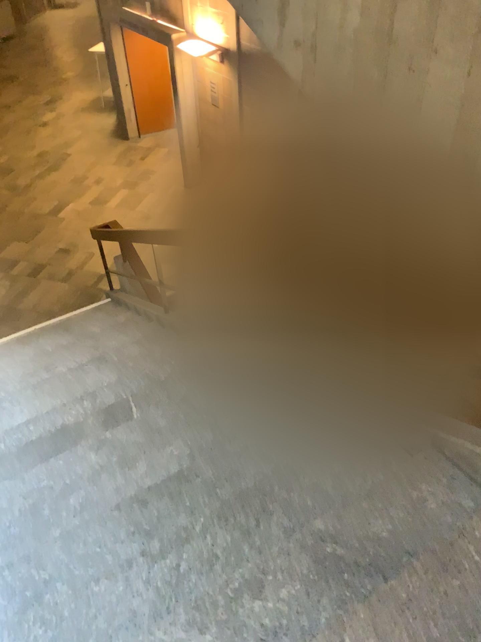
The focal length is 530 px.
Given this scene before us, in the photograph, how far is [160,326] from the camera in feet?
15.0

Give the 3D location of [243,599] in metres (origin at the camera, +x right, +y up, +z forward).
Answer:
(0.01, -0.86, 1.61)

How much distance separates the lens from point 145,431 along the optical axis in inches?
112

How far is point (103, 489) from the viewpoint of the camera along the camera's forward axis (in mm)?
2406

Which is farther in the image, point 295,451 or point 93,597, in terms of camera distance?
point 295,451

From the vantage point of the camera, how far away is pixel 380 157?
195cm

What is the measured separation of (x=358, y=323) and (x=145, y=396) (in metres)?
1.55

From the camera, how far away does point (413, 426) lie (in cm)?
208

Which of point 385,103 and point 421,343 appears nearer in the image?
point 385,103

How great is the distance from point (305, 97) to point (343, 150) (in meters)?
0.29

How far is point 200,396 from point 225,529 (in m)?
1.18

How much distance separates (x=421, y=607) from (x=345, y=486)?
2.00 feet

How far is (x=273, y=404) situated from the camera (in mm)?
2770

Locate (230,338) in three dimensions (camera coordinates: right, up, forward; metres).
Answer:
(-0.06, -0.17, 3.68)

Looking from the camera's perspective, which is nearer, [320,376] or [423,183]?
[423,183]

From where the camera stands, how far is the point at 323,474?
2104mm

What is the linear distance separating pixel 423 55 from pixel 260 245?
1088 millimetres

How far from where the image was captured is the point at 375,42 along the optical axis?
69.8 inches

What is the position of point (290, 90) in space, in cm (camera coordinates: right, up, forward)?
(22, 97, 231)

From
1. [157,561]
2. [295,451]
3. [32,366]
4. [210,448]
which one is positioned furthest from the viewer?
[32,366]

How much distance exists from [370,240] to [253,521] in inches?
43.7

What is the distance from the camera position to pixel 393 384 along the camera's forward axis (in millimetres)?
2246

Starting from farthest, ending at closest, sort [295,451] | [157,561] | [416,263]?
1. [295,451]
2. [157,561]
3. [416,263]
